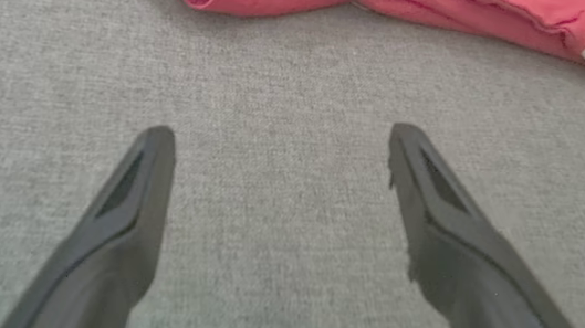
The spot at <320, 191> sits 16 centimetres from the camera.
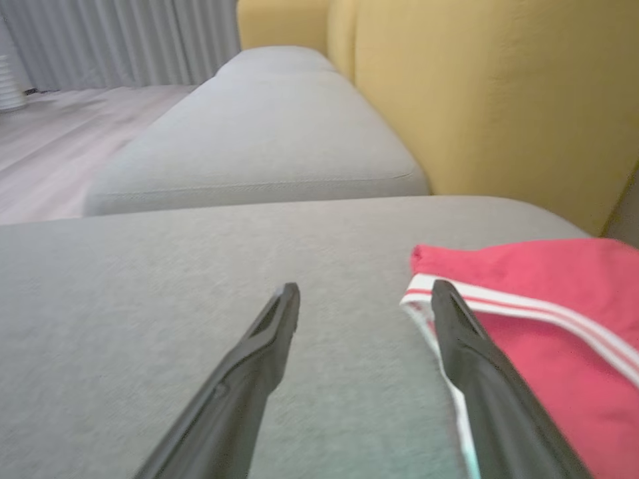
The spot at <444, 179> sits 54 centimetres from the camera.
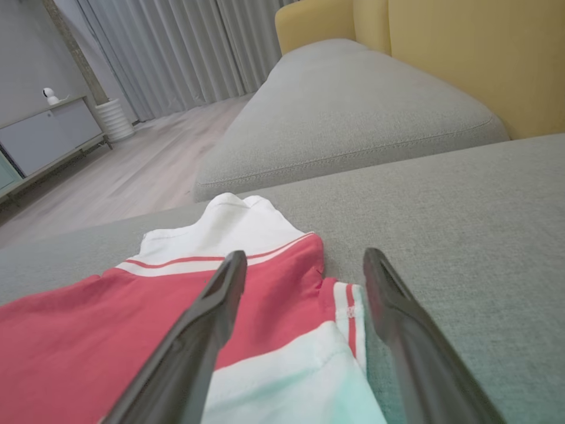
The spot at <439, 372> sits 6 centimetres from the camera.
